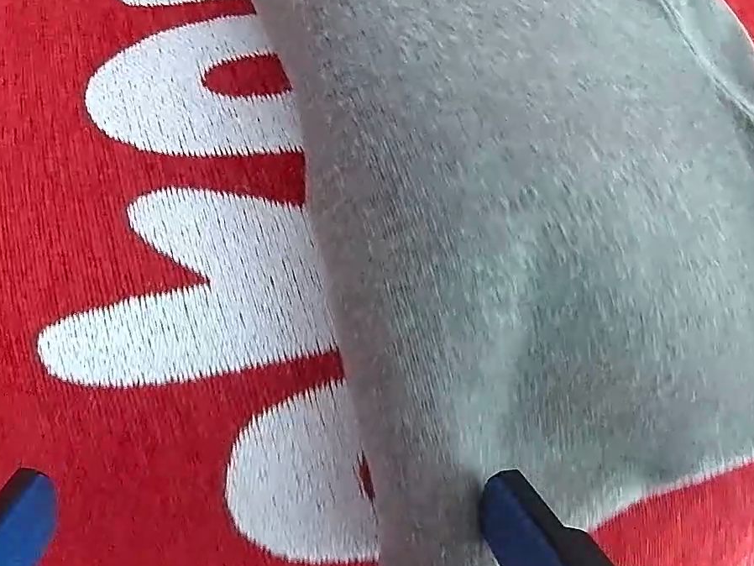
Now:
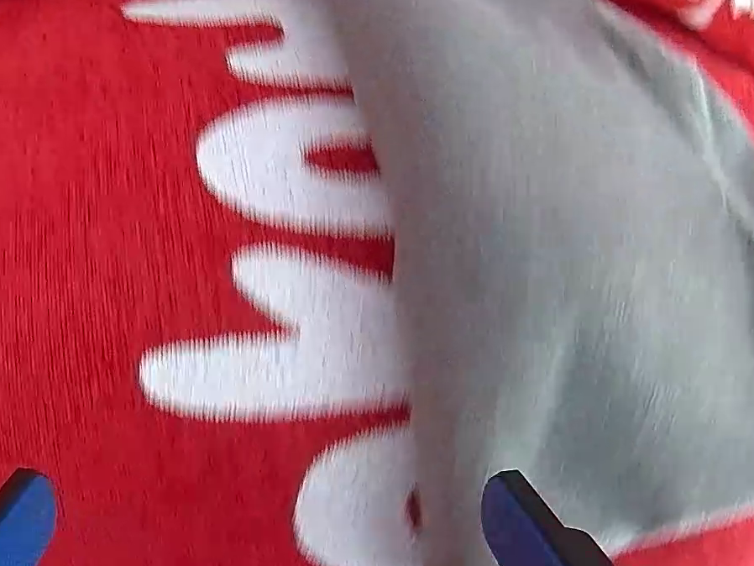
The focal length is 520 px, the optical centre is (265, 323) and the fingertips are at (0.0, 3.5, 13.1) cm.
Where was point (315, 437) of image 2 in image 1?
[238, 402]
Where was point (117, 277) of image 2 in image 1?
[8, 248]
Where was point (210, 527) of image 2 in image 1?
[131, 515]
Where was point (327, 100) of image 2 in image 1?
[227, 17]
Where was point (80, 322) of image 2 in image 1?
out of view
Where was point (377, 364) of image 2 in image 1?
[302, 307]
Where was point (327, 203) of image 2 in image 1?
[232, 129]
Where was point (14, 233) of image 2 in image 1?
out of view
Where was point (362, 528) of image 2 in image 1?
[306, 503]
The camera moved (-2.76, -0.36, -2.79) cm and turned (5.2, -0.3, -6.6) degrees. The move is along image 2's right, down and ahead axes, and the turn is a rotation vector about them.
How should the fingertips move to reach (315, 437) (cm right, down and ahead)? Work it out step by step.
Same point in image 1: (238, 402)
Lens distortion: small
With the camera's turn undone = (238, 402) rotated by (-5.2, 0.3, 6.6) degrees = (228, 447)
Shift in x = 228 − 315 = -87 px
Pixels from centre = 228 − 265 = -37 px
Depth = (focal length × move right − pixels from centre × move ahead) / shift = (520 × (-2.76) − (-37) × (-2.79)) / (-87) = (-1435.2 − 103.23) / (-87) = -1538.43 / (-87) = 17.7 cm
Right of the camera = (x − centre x) × depth / focal length = (315 − 265) × 17.7 / 520 = 1.7 cm
Down from the camera = (y − centre y) × depth / focal length = (437 − 323) × 17.7 / 520 = 3.9 cm
Offset = (right, down, depth) − fingertips = (1.7, 3.9, 17.7) − (0.0, 3.5, 13.1) = (1.7, 0.4, 4.6) cm
Would the fingertips close on that exact spot? no
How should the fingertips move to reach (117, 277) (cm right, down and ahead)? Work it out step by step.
Same point in image 1: (8, 248)
Lens distortion: too large to triangulate
Depth by eye ≈ 19.1 cm
Right of the camera ≈ -5.6 cm
Down from the camera ≈ -1.8 cm
Offset = (right, down, depth) − fingertips = (-5.6, -1.8, 19.1) − (0.0, 3.5, 13.1) = (-5.6, -5.3, 6.0) cm
Would the fingertips close on that exact spot? no
